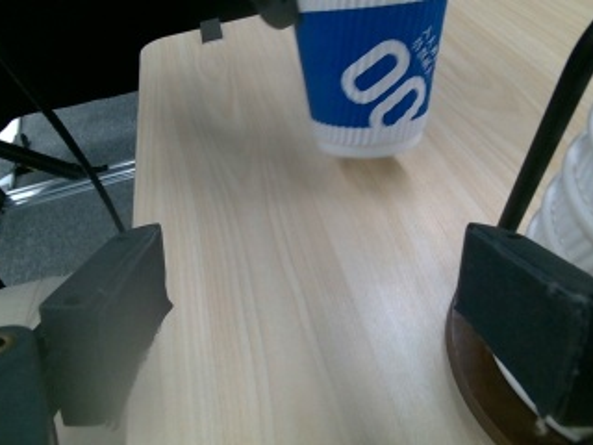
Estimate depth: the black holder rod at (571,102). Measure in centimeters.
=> 10.6 cm
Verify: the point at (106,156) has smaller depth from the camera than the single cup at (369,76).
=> No
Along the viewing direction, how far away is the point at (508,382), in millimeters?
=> 148 mm
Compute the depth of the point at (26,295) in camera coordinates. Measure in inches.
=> 11.4 in
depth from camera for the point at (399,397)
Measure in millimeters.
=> 160 mm
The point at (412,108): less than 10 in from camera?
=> Yes
